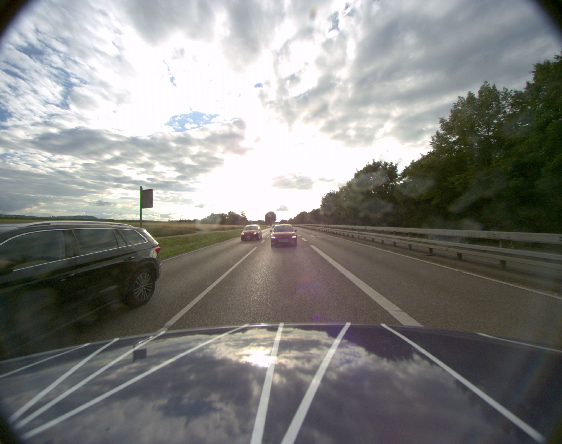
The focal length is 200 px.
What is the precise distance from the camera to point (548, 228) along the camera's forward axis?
14061 mm

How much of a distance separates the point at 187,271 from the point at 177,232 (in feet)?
71.7

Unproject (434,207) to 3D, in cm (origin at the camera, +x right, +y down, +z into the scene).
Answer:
(1734, -191, 2244)

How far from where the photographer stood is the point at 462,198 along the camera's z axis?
1642 centimetres

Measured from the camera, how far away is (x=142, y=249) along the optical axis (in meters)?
4.18

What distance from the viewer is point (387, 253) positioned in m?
9.88

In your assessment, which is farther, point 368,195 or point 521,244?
point 368,195

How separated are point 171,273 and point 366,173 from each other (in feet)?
130

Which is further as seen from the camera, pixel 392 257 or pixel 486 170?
pixel 486 170

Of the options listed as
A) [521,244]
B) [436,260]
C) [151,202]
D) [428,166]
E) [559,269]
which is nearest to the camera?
[559,269]

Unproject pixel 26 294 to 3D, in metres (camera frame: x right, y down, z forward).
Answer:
(-2.73, 0.75, 2.11)

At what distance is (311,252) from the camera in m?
10.9

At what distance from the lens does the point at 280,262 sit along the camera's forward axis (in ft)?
27.1

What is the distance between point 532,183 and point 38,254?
23836 mm

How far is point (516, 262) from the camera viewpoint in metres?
4.86

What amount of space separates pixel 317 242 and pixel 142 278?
13.5 m

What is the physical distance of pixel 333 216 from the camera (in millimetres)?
72625

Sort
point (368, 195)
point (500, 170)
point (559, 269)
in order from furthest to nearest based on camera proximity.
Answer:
point (368, 195) → point (500, 170) → point (559, 269)

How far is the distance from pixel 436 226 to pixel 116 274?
2908 cm

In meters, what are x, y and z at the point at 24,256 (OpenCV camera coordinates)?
(-3.31, 0.42, 2.53)

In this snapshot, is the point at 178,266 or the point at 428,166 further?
the point at 428,166

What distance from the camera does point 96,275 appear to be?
9.77 feet

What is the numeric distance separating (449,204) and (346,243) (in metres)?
14.5
